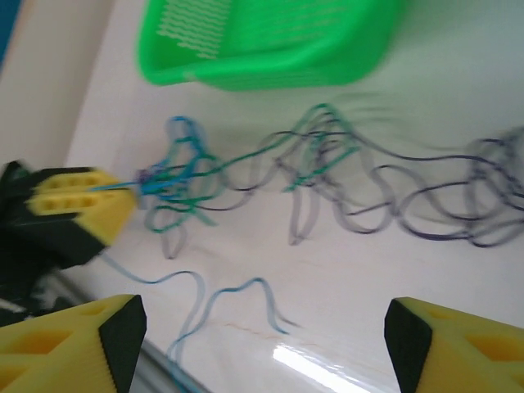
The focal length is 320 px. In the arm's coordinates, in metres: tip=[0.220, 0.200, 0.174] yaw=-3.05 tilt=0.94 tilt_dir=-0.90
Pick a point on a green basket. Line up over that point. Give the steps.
Green basket: pixel (224, 44)
Spot straight below the gripper: (404, 298)
Error right in the image ≈ -0.168 m
Error up in the image ≈ 0.284 m
Image right, in the arm's axes = (cos(yaw), sin(yaw)) = (cos(-3.05), sin(-3.05)) = (-0.996, -0.091)
Image up, in the arm's axes = (-sin(yaw), cos(yaw)) = (0.091, -0.996)
Move = error right × image right + error up × image up = -0.168 × (-0.996, -0.091) + 0.284 × (0.091, -0.996) = (0.193, -0.268) m
Target = tip + move = (0.220, 0.200) + (0.193, -0.268) = (0.413, -0.068) m
Distance to move = √(0.193² + (-0.268)²) = 0.330 m
Lined up to begin with (within 0.02 m)? 0.330 ≥ 0.02, so no
